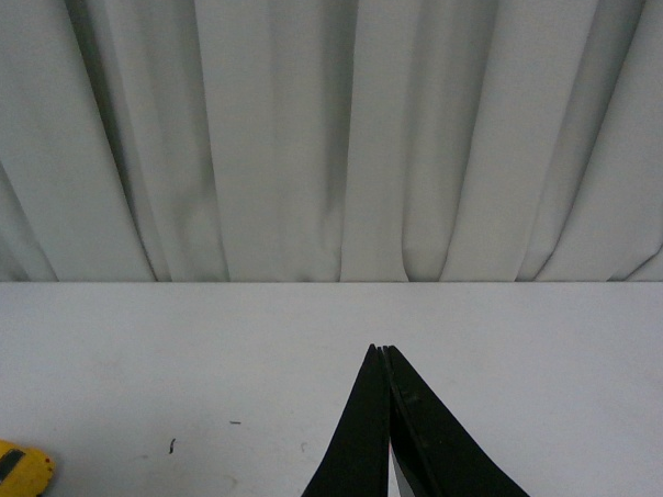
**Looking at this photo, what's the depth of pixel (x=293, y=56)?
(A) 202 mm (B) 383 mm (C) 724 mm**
(B) 383 mm

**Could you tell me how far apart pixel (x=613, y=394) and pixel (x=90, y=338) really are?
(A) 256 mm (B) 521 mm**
(B) 521 mm

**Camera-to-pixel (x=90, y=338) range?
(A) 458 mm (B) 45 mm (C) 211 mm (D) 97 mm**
(A) 458 mm

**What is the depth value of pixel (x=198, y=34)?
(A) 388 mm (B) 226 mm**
(A) 388 mm

